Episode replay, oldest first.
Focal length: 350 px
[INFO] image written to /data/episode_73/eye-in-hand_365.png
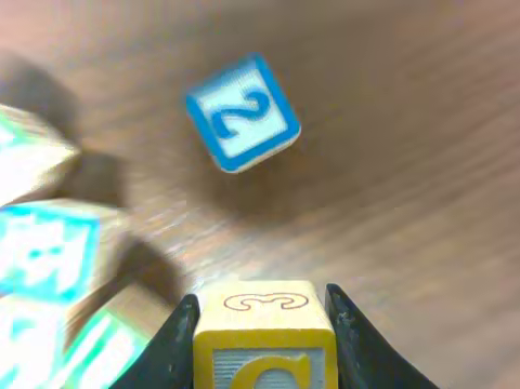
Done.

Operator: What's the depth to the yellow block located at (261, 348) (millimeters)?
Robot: approximately 73 millimetres
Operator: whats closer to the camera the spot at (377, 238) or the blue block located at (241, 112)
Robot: the blue block located at (241, 112)
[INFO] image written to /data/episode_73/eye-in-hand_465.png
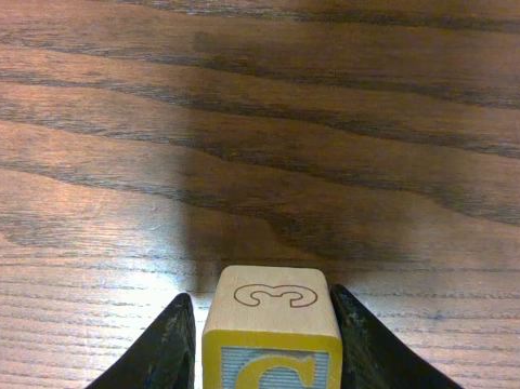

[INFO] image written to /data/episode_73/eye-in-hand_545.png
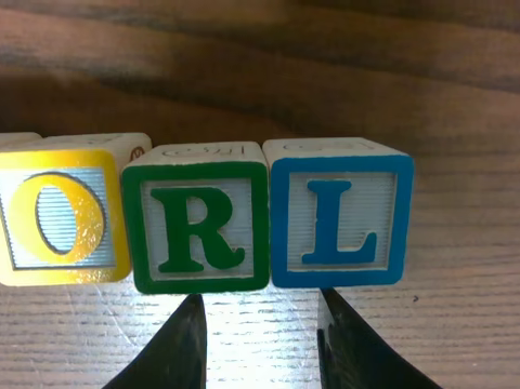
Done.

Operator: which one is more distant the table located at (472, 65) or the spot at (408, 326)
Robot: the spot at (408, 326)
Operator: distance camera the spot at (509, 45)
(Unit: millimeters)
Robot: approximately 97 millimetres
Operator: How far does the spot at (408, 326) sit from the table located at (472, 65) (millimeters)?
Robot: approximately 84 millimetres
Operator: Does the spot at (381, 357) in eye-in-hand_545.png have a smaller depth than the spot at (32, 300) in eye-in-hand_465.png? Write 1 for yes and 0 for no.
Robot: 1
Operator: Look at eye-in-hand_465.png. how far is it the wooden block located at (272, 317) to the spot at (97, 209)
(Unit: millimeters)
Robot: approximately 59 millimetres
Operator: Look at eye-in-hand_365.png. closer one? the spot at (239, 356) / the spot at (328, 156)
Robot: the spot at (239, 356)
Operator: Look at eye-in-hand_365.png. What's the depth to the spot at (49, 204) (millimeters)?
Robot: approximately 128 millimetres
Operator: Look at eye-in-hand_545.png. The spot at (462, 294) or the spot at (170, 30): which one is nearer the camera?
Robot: the spot at (170, 30)
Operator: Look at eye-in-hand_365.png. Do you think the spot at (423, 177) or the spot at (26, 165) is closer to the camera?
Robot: the spot at (26, 165)
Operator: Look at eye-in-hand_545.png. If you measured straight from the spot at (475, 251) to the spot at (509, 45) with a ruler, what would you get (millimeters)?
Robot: approximately 61 millimetres
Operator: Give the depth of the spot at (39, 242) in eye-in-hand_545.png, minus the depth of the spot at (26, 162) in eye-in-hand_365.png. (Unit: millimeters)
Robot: -50 millimetres
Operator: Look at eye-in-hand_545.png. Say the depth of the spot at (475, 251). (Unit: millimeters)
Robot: approximately 113 millimetres
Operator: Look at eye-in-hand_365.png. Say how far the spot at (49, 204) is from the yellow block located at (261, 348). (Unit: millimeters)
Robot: approximately 100 millimetres
